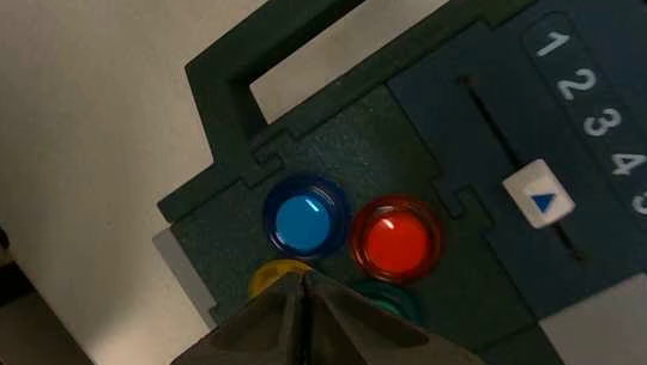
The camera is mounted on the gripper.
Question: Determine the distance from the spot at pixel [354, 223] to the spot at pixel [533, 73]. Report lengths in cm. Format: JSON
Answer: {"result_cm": 7.5}

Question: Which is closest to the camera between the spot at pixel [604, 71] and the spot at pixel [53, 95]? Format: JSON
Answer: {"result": "spot at pixel [604, 71]"}

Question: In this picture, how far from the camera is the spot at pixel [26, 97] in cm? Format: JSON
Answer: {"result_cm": 29.2}

